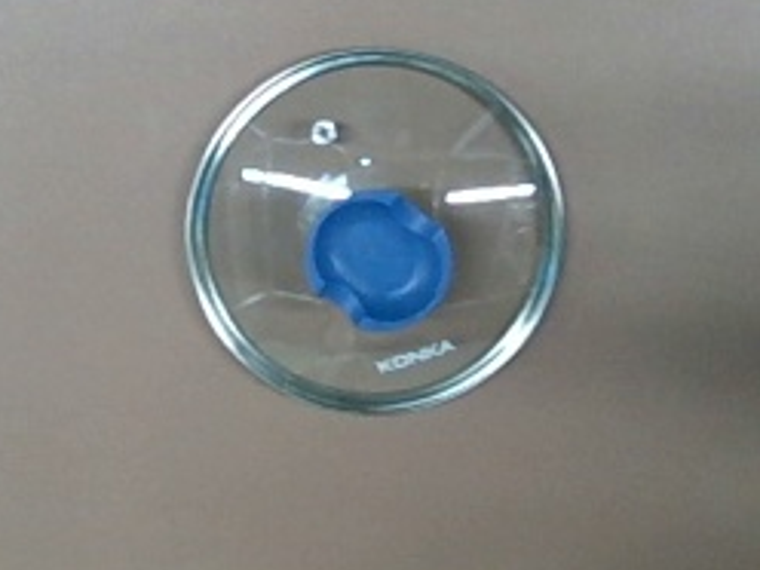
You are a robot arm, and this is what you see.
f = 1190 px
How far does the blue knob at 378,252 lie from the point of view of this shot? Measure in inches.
19.9 in
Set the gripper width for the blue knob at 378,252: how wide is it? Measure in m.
0.063 m
